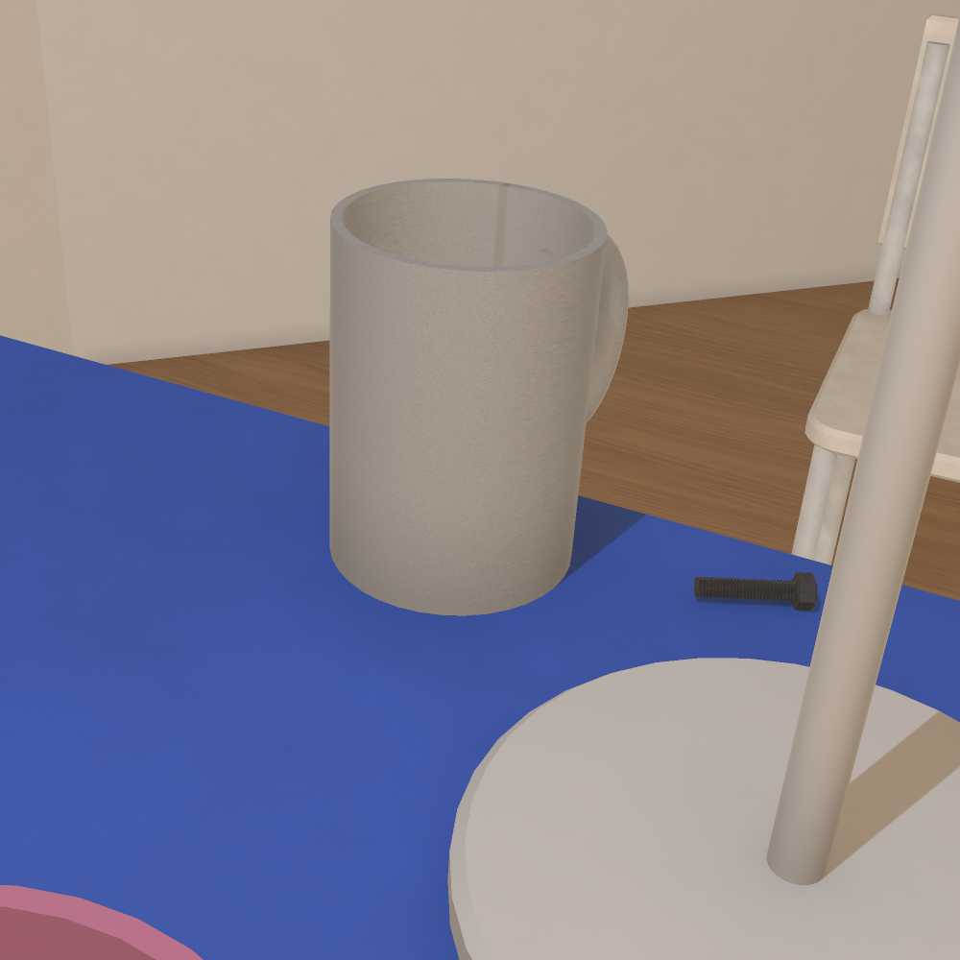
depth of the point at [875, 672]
0.242 metres
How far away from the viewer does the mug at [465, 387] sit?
0.329 metres
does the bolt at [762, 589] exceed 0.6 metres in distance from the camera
no
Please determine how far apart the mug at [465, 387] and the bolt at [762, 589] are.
0.109 metres
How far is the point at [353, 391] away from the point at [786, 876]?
0.160 metres
